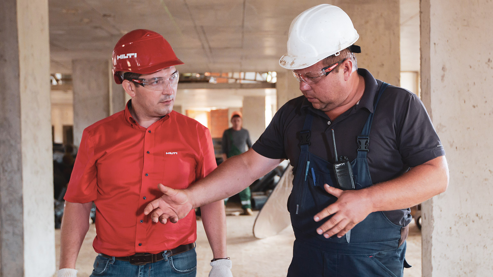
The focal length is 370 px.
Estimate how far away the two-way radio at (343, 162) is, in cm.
156.6
